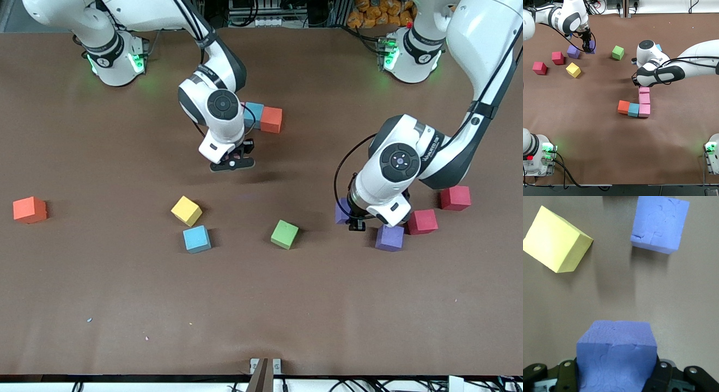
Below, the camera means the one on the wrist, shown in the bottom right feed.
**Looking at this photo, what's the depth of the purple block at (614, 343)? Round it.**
It's about 0.11 m away.

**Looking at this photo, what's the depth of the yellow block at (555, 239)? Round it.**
It's about 0.21 m away.

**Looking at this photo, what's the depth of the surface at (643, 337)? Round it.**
It's about 0.12 m away.

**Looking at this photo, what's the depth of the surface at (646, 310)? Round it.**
It's about 0.27 m away.

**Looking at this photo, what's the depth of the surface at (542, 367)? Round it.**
It's about 0.11 m away.

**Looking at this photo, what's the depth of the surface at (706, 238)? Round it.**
It's about 0.24 m away.

